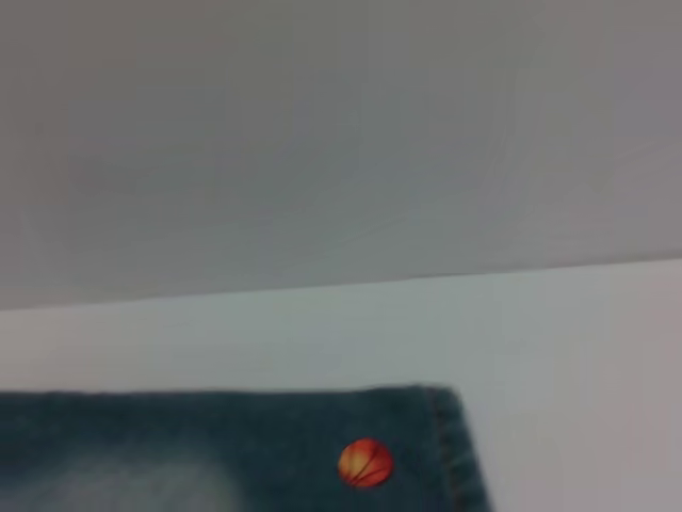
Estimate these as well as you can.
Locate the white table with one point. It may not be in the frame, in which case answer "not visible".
[554, 353]
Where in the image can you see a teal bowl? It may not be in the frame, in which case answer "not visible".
not visible
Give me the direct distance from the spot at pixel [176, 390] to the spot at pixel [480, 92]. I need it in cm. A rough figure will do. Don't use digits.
Twenty-six centimetres
